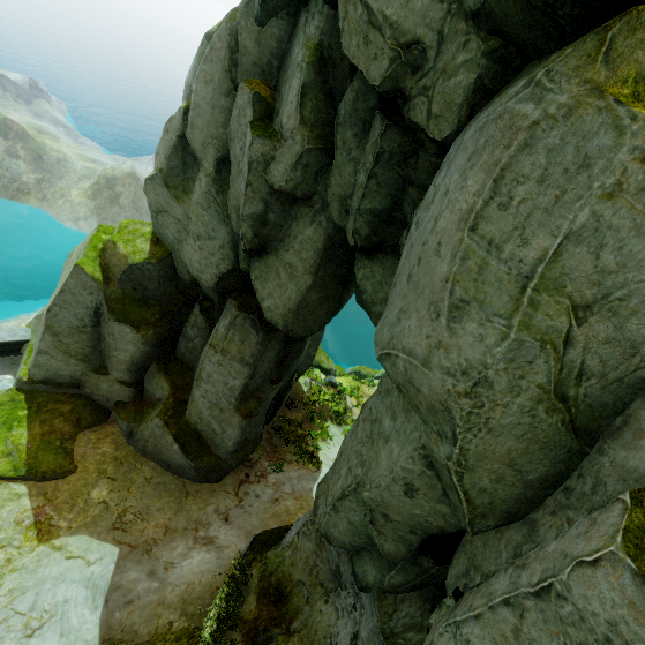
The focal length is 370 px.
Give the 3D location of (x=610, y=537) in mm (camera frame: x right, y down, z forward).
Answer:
(1721, 1281, 2128)

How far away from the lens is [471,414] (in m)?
2.93

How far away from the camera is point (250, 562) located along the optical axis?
8.22 m

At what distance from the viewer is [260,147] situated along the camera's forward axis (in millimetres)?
7561

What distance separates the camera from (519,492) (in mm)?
3277

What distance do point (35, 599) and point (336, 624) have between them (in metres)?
8.62

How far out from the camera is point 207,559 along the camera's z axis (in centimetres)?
1073

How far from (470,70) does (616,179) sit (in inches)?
87.5

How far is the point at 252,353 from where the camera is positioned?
11.6 metres

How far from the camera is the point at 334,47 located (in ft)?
21.5

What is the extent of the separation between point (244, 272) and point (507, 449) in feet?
31.1

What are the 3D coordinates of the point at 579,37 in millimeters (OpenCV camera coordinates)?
(1855, -2045, 2688)

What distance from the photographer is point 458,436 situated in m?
3.01

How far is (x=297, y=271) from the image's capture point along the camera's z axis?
8.85 metres

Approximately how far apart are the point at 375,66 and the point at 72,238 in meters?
43.5

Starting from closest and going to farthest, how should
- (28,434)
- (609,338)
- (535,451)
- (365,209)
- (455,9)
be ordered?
(609,338)
(535,451)
(455,9)
(365,209)
(28,434)

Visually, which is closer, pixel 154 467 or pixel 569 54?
pixel 569 54

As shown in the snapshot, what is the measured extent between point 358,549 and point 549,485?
395 centimetres

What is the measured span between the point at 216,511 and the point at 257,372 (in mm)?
5194

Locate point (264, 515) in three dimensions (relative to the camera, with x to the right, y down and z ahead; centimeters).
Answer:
(-195, 660, 1245)

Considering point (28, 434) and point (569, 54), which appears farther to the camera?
point (28, 434)

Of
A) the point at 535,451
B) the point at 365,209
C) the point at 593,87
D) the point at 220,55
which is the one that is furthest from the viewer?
the point at 220,55

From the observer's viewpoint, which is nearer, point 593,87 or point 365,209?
point 593,87
